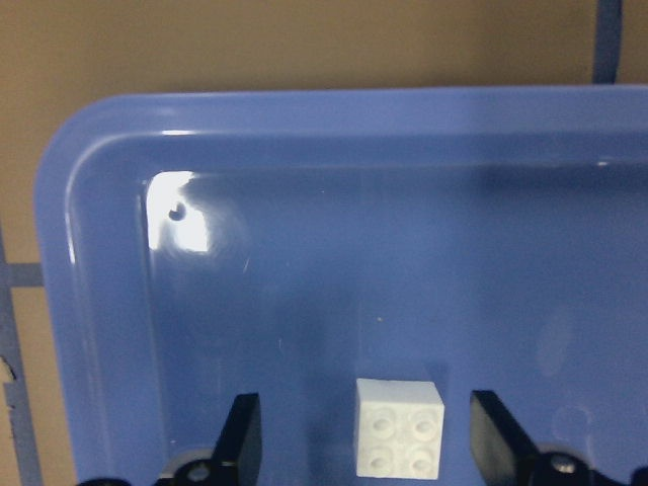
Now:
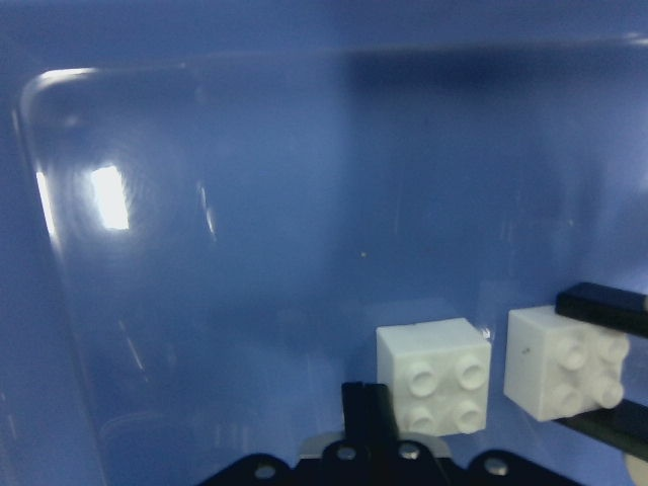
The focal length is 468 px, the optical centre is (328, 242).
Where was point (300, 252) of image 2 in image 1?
[363, 318]
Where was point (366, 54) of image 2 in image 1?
[420, 175]
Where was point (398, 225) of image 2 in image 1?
[441, 302]
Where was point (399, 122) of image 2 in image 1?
[444, 224]
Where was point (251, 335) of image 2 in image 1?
[322, 379]
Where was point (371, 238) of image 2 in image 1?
[419, 311]
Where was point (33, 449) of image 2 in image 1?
[156, 450]
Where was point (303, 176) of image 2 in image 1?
[368, 261]
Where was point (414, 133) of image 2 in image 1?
[456, 232]
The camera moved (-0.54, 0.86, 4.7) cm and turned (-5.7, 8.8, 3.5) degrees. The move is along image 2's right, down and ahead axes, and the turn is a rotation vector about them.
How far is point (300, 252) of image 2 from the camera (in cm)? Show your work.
Same point in image 1: (363, 318)
Lens distortion: small
Corrected for the turn = (363, 318) rotated by (5.7, -8.8, -3.5) degrees = (294, 271)
Disparity in y = 271 − 252 = 19 px
Pixels from centre = 271 − 242 = 29 px
Depth = (focal length × move down − pixels from centre × move ahead) / disparity = (468 × 0.86 − 29 × 4.7) / 19 = (402.48 − 136.3) / 19 = 266.18 / 19 = 14.0 cm
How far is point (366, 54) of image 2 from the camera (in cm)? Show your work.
Same point in image 1: (420, 175)
Lens distortion: small
Corrected for the turn = (420, 175) rotated by (5.7, -8.8, -3.5) degrees = (342, 125)
Disparity in y = 125 − 54 = 71 px
Pixels from centre = 125 − 242 = -117 px
Depth = (focal length × move down − pixels from centre × move ahead) / disparity = (468 × 0.86 − (-117) × 4.7) / 71 = (402.48 − (-549.9)) / 71 = 952.38 / 71 = 13.4 cm
